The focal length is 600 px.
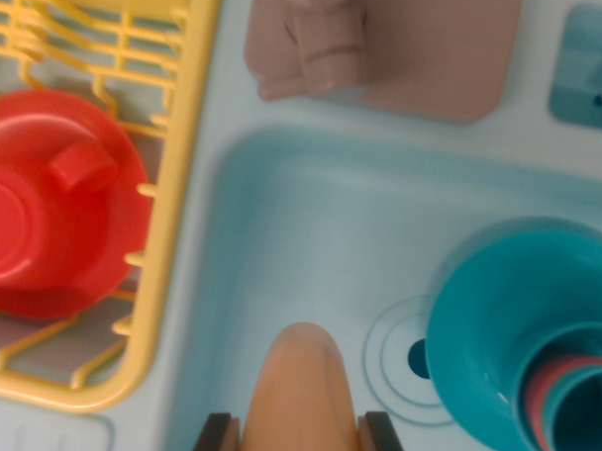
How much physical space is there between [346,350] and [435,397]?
4.5 centimetres

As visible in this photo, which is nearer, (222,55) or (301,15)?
(301,15)

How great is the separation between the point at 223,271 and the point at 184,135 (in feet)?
0.21

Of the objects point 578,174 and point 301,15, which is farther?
point 578,174

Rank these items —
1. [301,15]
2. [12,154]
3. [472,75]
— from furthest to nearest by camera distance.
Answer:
[12,154] > [472,75] > [301,15]

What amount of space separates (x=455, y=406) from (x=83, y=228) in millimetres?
176

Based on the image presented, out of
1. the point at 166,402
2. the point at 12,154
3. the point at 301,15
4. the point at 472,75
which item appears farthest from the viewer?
the point at 12,154

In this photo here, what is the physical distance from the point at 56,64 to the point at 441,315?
20.2 cm

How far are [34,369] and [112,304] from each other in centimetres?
5.7

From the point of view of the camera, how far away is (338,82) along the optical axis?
16.4 cm

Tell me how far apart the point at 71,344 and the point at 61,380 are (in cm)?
3.1

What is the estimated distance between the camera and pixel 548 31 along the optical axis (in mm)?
207

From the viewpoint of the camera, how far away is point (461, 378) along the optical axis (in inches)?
10.39

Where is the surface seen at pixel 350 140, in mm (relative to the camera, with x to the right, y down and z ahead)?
(18, -32, 226)

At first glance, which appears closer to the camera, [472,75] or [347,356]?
[472,75]

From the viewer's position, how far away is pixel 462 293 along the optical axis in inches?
10.43

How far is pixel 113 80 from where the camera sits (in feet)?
0.90

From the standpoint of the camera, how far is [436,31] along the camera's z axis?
0.20m

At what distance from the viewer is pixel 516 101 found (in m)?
0.21

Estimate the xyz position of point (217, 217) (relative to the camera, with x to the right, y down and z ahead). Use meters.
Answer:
(-0.032, -0.003, 0.229)

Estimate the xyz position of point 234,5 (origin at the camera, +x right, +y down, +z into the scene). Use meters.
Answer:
(-0.023, -0.076, 0.210)

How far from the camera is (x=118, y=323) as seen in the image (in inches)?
8.47

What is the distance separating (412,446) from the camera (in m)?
0.27
